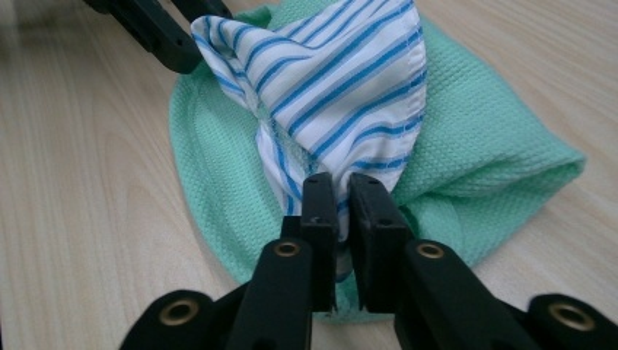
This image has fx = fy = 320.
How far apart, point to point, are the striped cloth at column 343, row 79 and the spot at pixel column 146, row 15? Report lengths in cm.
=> 9.5 centimeters
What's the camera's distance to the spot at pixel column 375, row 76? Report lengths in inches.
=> 4.1 inches
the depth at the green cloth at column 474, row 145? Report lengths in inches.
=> 4.5 inches
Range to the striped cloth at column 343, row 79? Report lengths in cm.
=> 11.1 centimeters
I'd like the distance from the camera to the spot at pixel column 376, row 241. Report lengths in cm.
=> 7.3 centimeters
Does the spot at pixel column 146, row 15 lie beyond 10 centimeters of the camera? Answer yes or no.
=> Yes
